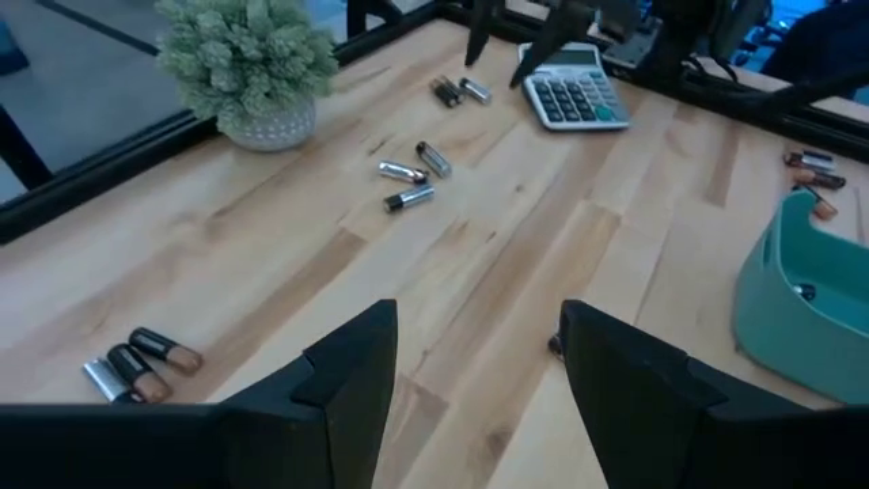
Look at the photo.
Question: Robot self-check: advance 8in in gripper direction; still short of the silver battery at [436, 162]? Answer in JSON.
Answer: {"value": true}

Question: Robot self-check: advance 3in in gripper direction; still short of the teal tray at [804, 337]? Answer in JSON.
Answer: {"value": true}

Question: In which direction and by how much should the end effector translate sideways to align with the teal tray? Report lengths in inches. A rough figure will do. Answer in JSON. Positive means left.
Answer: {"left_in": -9}

